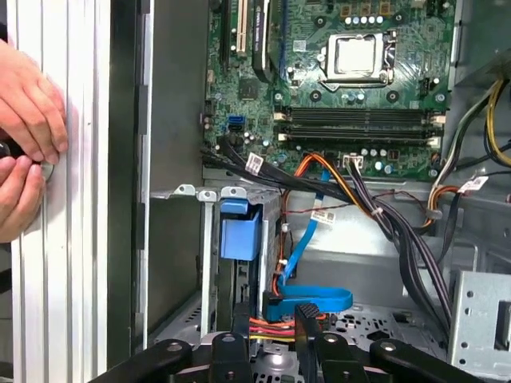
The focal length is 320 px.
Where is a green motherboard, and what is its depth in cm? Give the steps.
Position in the image: (343, 80)
Edges: (207, 76), (447, 91)
Span in pixels = sqrt((447 - 207)^2 + (91 - 76)^2) = 240 px
True span ≈ 24.4 cm
Distance = focal length * true span / span in pixels = 320 * 24.4 / 240 = 32.5 cm
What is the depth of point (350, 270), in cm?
35.2
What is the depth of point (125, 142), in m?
0.203
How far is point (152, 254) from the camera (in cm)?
26.4
